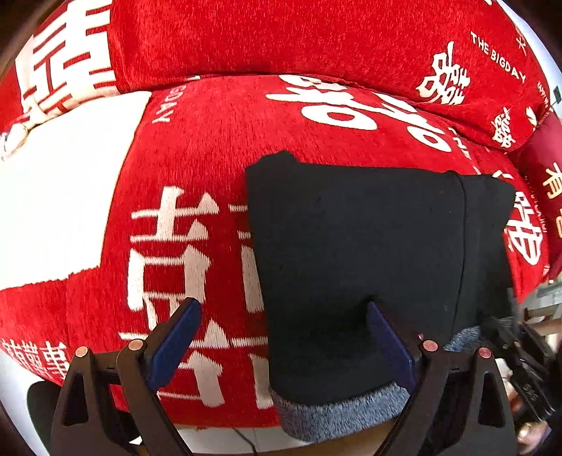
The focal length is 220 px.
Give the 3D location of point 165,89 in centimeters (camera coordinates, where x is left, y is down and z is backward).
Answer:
(22.0, -27.8, -29.1)

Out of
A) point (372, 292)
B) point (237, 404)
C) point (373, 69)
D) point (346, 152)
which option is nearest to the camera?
point (372, 292)

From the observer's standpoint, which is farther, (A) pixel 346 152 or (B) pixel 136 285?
(A) pixel 346 152

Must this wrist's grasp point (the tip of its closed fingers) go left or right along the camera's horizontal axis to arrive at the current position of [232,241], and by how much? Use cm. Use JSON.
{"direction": "left", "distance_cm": 4.2}

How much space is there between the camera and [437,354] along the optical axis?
5.7cm

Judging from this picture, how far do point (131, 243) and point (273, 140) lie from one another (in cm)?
18.7

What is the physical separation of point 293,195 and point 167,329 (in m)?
0.11

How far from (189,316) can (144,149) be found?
0.23m

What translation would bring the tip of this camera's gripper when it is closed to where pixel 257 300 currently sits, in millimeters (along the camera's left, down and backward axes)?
(20, 13, -33)

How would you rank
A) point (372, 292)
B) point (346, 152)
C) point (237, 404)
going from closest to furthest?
point (372, 292), point (237, 404), point (346, 152)

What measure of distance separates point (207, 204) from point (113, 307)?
133 millimetres

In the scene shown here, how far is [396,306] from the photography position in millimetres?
122

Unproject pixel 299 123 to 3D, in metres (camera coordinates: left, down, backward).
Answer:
(-0.021, -0.148, -0.252)

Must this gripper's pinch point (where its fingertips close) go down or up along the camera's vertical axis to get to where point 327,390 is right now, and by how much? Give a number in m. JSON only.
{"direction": "down", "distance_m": 0.061}

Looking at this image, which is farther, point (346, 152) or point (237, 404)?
point (346, 152)

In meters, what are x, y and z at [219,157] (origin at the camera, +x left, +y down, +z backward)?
(0.067, -0.086, -0.212)

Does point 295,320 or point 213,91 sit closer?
point 295,320

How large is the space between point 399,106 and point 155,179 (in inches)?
18.22

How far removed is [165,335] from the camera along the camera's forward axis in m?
0.07

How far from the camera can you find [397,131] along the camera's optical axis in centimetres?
29.0

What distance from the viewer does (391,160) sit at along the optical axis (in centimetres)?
24.9

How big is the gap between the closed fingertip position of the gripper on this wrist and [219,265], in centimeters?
6.5

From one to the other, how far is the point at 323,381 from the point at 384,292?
0.223 ft

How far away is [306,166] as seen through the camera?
14.9 centimetres

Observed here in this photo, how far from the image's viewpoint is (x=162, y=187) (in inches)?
7.48

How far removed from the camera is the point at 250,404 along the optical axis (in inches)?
5.70

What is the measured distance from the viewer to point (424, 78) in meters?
0.29
